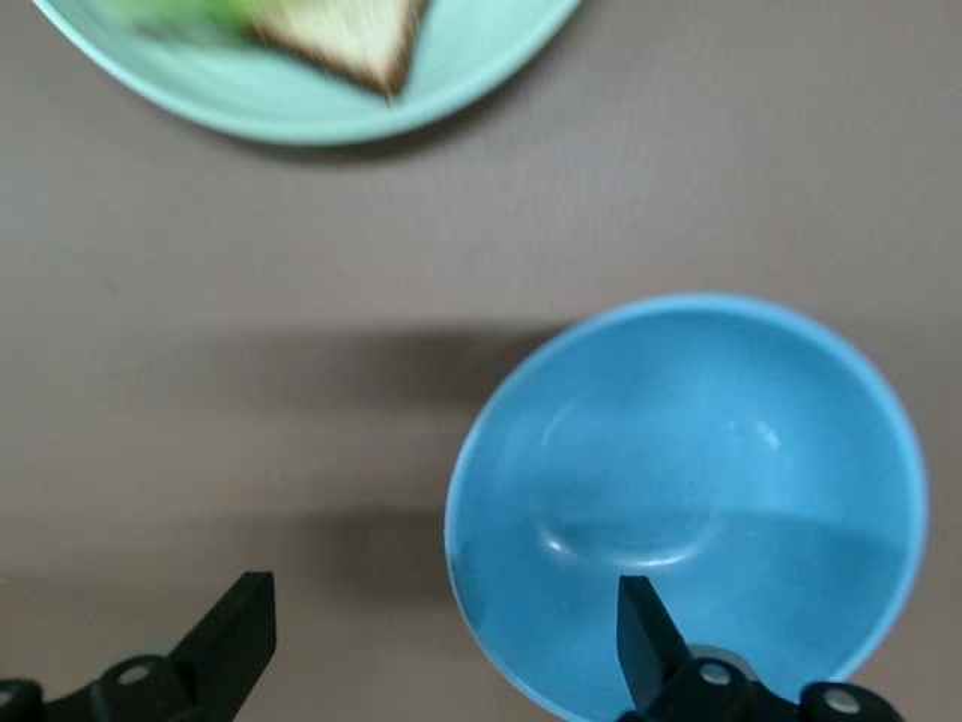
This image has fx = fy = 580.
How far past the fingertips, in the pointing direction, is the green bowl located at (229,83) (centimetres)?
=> 3.2 cm
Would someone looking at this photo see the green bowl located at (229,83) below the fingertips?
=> no
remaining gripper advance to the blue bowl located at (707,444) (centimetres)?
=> 3.6 cm
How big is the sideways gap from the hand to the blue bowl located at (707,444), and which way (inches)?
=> right: 3.4 in
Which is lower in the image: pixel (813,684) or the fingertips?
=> pixel (813,684)
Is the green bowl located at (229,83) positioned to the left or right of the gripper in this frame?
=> left
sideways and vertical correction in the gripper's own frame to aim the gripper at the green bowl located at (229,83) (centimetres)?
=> left: 7.1 cm and up: 15.0 cm
